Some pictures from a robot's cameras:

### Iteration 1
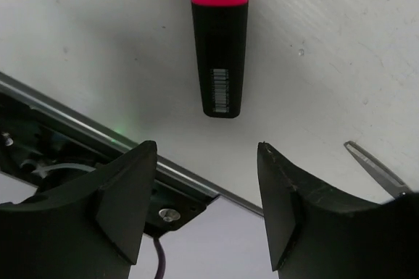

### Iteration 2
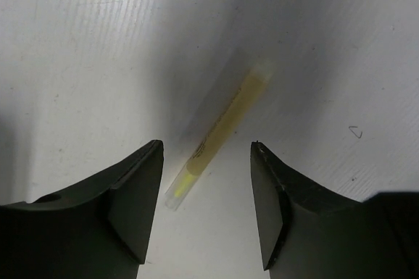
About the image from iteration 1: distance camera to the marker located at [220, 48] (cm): 14.7
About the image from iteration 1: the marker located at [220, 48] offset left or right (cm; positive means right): 0.7
